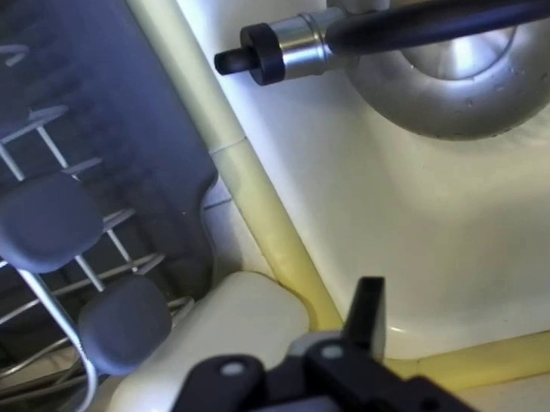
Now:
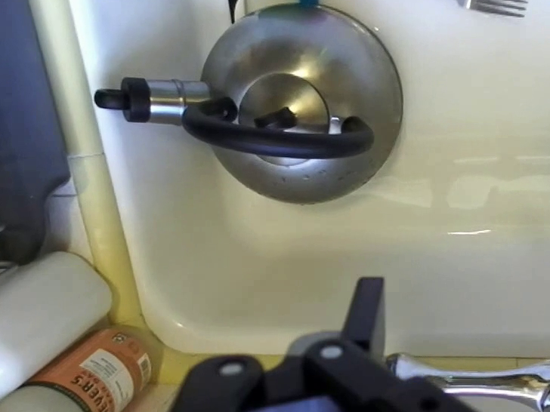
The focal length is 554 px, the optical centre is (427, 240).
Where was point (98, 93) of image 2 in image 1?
[217, 57]
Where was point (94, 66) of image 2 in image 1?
[203, 29]
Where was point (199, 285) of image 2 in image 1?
[397, 275]
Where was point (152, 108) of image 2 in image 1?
[285, 57]
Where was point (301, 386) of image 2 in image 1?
on the gripper
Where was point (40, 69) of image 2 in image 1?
[144, 47]
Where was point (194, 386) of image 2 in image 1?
on the gripper
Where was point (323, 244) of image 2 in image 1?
[522, 189]
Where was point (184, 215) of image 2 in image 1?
[355, 196]
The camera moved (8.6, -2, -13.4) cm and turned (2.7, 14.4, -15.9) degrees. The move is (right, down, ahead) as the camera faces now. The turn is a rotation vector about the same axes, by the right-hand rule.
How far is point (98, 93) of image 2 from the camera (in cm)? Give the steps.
In image 1: (217, 57)
Lens distortion: small
With the camera's turn undone = (217, 57) rotated by (-2.7, -14.4, 15.9) degrees = (110, -12)
Parallax in y = -12 - 93 = -105 px
Pixels from centre = -12 - 240 = -252 px
Depth = (focal length * move down - pixels from centre * move ahead) / parallax = (554 * (-2) - (-252) * (-13.4)) / (-105) = (-1108 - 3376.8) / (-105) = -4484.8 / (-105) = 42.7 cm
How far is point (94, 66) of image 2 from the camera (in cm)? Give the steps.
In image 1: (203, 29)
Lens distortion: small
With the camera's turn undone = (203, 29) rotated by (-2.7, -14.4, 15.9) degrees = (103, -47)
Parallax in y = -47 - 66 = -113 px
Pixels from centre = -47 - 240 = -287 px
Depth = (focal length * move down - pixels from centre * move ahead) / parallax = (554 * (-2) - (-287) * (-13.4)) / (-113) = (-1108 - 3845.8) / (-113) = -4953.8 / (-113) = 43.8 cm
